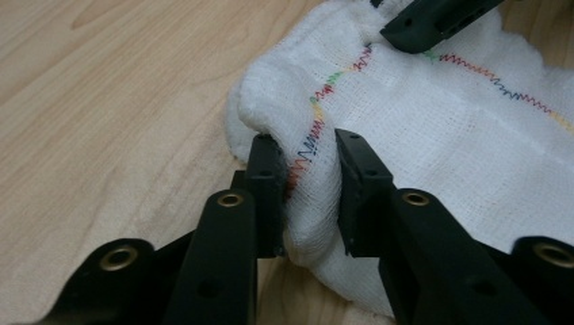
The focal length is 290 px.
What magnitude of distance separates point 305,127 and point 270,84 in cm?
1.7

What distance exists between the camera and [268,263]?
101 millimetres

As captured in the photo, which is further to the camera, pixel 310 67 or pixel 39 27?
pixel 39 27

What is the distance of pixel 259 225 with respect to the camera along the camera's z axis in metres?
0.075

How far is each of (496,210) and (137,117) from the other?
0.135 m

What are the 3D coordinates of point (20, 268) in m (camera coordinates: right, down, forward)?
(-0.086, 0.034, 0.094)

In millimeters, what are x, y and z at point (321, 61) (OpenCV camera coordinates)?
(13, -39, 114)

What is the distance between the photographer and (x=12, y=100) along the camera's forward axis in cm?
11.6

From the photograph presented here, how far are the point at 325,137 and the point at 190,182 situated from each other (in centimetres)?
5.4

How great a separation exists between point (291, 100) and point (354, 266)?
5.3 centimetres

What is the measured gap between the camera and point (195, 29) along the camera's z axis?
137mm

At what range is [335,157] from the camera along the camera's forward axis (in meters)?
0.090

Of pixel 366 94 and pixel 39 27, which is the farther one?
pixel 39 27

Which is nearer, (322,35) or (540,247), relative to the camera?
(540,247)

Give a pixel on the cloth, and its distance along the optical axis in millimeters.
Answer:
(433, 136), 105 millimeters

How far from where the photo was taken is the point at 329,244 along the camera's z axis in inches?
3.45

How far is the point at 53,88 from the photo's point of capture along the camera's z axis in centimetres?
11.9

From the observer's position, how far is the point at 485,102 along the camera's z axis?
11.3 cm
